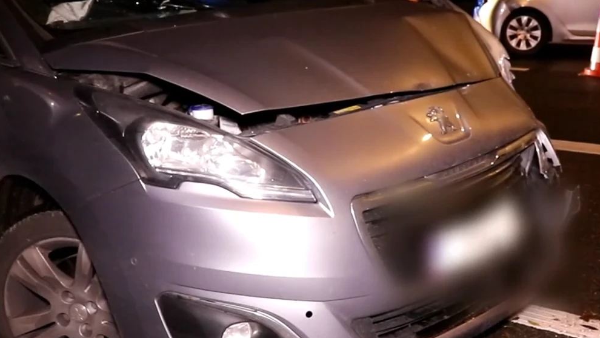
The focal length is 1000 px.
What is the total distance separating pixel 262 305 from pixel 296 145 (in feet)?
1.58

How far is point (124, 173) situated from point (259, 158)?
40cm

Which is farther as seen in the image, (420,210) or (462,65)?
(462,65)

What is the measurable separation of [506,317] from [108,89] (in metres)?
1.51

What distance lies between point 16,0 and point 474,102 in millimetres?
1713

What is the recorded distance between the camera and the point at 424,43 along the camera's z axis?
3.68 m

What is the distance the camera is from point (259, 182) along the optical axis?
9.68 ft

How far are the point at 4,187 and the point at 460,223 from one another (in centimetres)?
161

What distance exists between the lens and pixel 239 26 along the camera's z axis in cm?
362

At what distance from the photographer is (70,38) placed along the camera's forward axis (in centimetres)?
351

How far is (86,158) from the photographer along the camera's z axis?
10.2 feet

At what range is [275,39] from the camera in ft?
11.5

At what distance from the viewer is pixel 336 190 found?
2.92m

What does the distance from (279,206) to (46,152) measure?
849 mm

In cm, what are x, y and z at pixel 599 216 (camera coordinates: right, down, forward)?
(155, 25, 514)

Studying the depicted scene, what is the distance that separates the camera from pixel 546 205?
11.6 ft

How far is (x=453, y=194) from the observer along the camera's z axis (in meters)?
3.15

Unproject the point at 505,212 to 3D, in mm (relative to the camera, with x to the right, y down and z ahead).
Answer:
(689, 144, 3339)

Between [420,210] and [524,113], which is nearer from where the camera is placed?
[420,210]

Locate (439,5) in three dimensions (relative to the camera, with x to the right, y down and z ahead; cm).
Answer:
(61, -72, 437)

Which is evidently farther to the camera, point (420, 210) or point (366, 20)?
point (366, 20)
